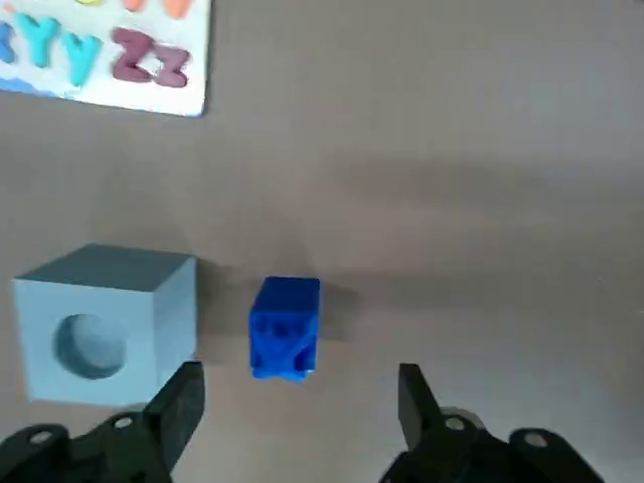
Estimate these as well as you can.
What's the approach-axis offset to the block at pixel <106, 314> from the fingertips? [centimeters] 9.5 cm
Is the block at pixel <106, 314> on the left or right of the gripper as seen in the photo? left
